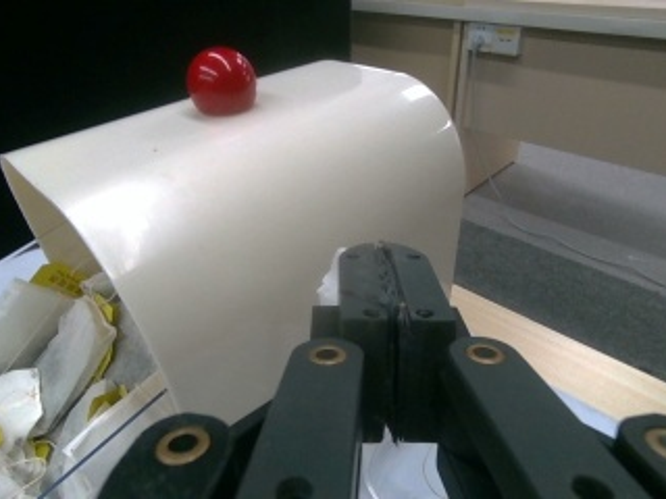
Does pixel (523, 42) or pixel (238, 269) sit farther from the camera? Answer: pixel (523, 42)
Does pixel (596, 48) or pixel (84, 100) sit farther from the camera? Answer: pixel (596, 48)
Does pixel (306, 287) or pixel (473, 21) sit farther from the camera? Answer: pixel (473, 21)
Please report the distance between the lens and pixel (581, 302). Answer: 1.4 metres
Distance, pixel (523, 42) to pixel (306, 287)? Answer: 1.5 metres
